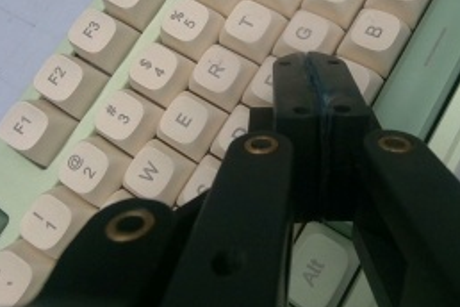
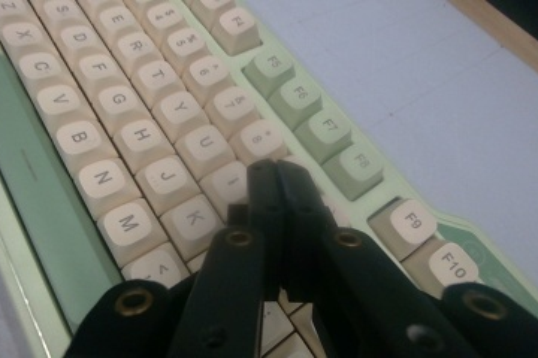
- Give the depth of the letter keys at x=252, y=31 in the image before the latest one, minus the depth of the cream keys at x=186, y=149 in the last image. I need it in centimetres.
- 2.4 cm
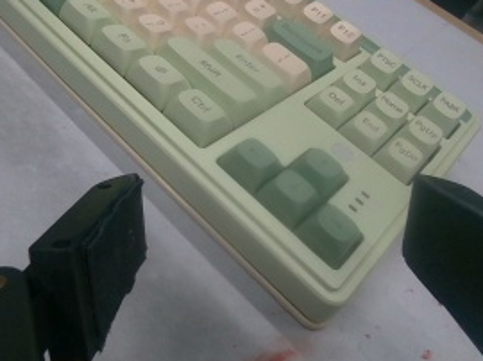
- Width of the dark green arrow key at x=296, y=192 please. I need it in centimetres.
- 1.6 cm
